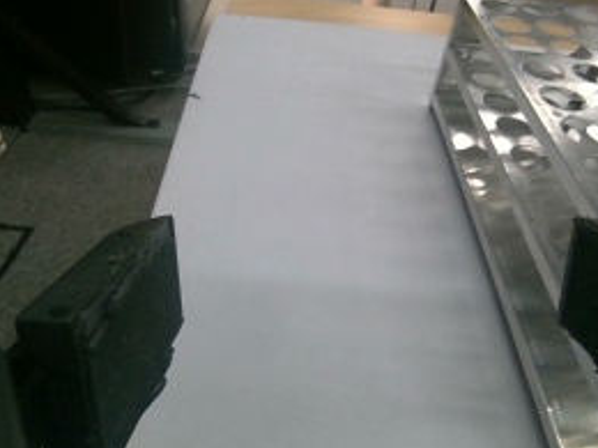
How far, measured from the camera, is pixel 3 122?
4.500 ft

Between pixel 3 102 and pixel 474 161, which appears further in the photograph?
pixel 3 102

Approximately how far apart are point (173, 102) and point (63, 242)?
0.585 m

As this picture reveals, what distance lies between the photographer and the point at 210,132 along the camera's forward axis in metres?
0.287

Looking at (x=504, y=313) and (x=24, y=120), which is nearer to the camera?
(x=504, y=313)

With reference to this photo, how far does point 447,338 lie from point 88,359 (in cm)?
16.2

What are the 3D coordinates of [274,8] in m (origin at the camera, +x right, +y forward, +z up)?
(-0.022, 0.464, 0.198)

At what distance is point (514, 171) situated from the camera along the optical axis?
8.17 inches

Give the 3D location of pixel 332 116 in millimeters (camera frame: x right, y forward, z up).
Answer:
(21, 309, 66)

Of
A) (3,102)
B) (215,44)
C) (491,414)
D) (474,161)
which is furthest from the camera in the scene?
(3,102)

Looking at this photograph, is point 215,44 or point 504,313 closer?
point 504,313

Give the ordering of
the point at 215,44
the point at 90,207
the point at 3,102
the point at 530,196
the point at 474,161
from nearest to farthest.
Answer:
the point at 530,196, the point at 474,161, the point at 215,44, the point at 90,207, the point at 3,102

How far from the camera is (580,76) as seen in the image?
21.3cm

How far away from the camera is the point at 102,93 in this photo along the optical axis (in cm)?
136.4

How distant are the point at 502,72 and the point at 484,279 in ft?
0.306

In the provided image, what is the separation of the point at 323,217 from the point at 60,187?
114.6 cm

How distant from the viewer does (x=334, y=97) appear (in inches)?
12.76

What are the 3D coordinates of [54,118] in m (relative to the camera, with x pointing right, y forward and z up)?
(-0.679, 1.420, 0.294)

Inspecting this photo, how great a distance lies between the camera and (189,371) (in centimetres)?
18.0

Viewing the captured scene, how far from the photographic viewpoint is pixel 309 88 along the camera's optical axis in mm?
331

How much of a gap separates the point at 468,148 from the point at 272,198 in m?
0.110

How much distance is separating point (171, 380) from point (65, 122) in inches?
55.40

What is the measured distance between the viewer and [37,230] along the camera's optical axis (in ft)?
3.690
